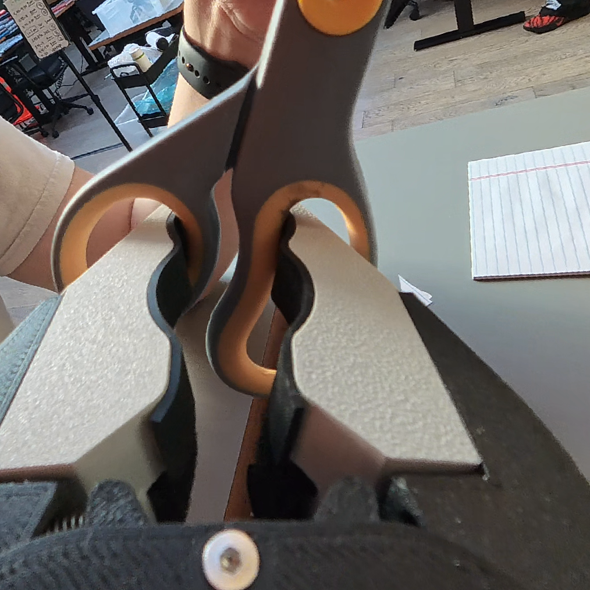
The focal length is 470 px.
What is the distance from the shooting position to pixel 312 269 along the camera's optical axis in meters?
0.100

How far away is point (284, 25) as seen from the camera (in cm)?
9.5

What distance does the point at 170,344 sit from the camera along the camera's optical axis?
81 millimetres

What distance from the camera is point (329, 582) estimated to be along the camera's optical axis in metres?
0.054

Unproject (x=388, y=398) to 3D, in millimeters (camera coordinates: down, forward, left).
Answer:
(15, 78, -13)

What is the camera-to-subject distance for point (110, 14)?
8.719 feet

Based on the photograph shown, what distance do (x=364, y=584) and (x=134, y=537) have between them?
25 mm

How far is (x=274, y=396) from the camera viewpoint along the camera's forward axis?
8.7 centimetres

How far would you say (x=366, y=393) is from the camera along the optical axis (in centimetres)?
7.8

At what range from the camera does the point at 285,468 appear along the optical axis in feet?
0.973

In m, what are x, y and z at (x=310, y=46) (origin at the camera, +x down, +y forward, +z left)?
(-0.055, 0.098, -0.002)

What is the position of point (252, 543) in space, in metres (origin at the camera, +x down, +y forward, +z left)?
(0.027, 0.056, 0.006)

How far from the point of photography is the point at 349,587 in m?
0.054
